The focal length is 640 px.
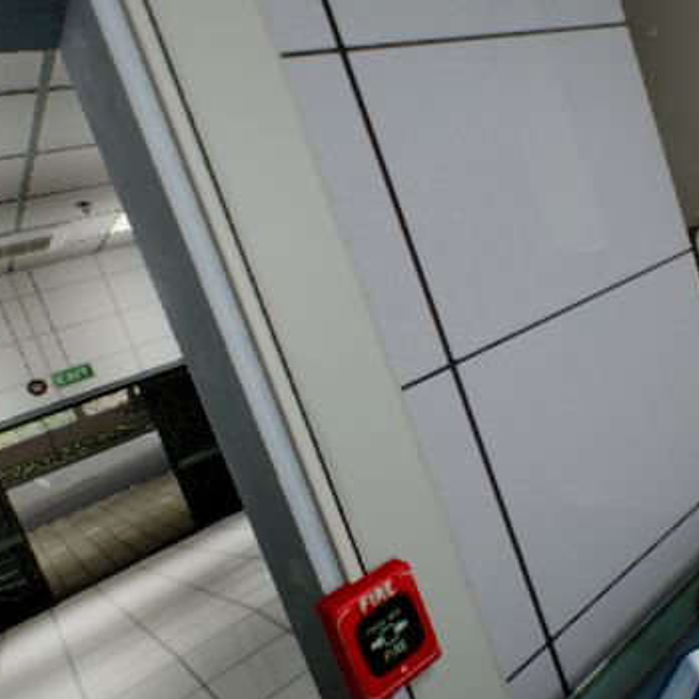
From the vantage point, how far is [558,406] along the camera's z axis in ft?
3.54

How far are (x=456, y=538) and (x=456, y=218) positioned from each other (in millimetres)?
500

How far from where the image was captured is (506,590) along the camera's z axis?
0.98 m

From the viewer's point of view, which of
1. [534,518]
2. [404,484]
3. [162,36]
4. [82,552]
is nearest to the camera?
[162,36]

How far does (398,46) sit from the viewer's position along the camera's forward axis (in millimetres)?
1000

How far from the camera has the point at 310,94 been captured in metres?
0.92

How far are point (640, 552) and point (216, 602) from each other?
411 cm

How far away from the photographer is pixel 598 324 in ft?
3.78

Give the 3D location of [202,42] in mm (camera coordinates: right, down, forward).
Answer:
(-177, -379, 830)

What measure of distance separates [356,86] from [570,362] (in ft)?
1.90

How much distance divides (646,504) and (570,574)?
0.24 meters

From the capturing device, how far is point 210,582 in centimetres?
543

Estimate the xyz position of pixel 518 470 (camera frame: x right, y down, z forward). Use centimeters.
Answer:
(28, 20, 102)

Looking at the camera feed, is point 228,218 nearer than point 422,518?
Yes

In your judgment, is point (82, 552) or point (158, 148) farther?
point (82, 552)

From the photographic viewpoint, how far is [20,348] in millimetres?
8175

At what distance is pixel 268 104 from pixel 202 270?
0.24 m

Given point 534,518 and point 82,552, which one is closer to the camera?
point 534,518

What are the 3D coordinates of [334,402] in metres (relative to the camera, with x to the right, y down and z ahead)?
(-0.02, 0.07, 0.86)

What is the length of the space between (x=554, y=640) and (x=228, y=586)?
4.39 m

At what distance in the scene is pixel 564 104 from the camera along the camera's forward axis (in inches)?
46.1

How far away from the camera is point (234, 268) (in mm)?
817

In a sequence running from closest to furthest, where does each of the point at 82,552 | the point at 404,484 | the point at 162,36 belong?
the point at 162,36 → the point at 404,484 → the point at 82,552
